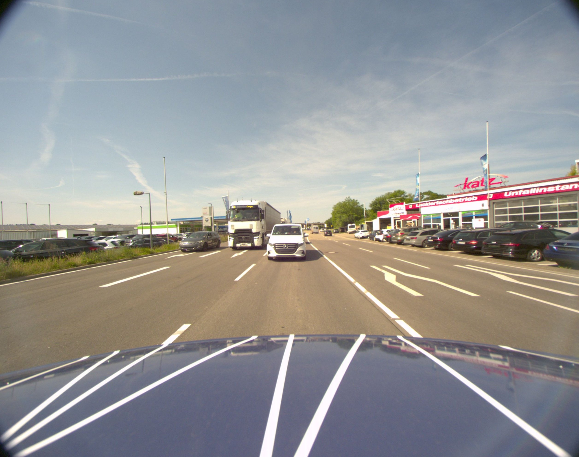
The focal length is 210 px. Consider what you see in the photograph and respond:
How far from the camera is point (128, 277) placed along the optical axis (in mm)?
7853

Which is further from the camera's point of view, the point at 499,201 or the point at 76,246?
the point at 499,201

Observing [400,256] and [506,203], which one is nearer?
[400,256]

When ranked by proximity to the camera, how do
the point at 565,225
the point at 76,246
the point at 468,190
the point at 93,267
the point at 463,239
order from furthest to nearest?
the point at 468,190, the point at 565,225, the point at 463,239, the point at 76,246, the point at 93,267

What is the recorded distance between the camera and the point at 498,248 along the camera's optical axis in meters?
9.85

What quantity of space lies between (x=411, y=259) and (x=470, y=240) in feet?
13.7

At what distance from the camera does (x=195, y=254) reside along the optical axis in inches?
580

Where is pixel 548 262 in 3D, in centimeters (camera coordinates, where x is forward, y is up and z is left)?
(797, -131, -1003)

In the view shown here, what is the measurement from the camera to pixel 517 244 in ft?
30.4

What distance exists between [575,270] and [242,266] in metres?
12.9

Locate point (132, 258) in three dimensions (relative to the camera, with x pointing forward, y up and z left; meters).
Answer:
(11.67, -1.65, 8.61)

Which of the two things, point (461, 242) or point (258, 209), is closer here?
point (461, 242)

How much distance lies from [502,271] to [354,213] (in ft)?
223

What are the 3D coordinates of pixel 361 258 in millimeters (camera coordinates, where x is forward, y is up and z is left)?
(11274, -1610, -3902)

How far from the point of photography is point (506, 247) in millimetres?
9621

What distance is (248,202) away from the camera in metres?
16.1

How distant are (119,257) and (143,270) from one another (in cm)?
376

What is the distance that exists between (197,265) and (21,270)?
5750 millimetres

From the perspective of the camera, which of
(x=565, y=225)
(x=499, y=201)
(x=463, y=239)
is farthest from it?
(x=499, y=201)

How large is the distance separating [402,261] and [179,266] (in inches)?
414

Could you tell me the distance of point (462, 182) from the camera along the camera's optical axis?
29175mm

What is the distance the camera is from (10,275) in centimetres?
680

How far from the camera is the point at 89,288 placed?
6.43 meters
